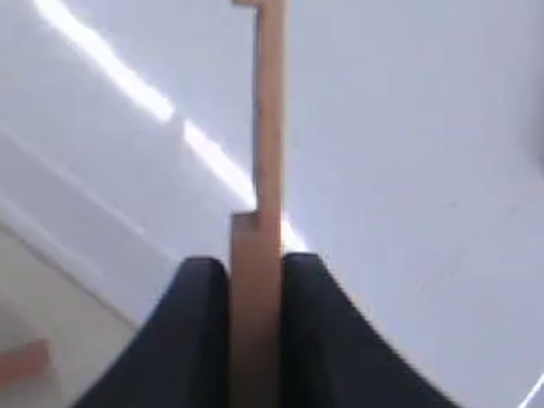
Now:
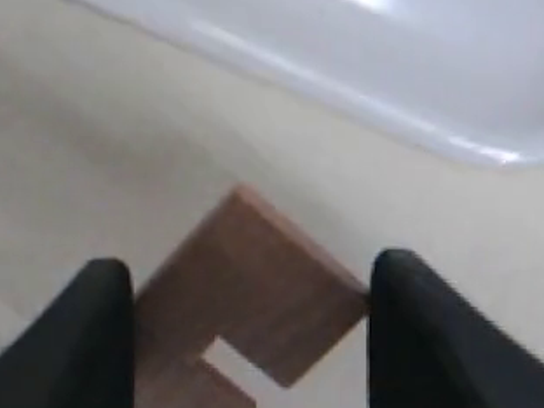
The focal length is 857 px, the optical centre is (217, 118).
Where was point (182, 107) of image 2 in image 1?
out of view
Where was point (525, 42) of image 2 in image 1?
out of view
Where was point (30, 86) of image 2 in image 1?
hidden
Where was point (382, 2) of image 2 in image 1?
hidden
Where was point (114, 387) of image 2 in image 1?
on the gripper
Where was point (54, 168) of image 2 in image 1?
out of view
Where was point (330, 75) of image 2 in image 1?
out of view
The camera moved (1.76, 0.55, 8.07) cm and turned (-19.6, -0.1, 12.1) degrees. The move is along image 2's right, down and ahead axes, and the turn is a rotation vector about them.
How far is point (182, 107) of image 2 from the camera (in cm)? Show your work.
Same point in image 1: out of view, so can't triangulate
Estimated depth ≈ 17.8 cm
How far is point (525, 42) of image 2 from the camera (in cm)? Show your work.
Same point in image 1: out of view, so can't triangulate
Estimated depth ≈ 18.5 cm
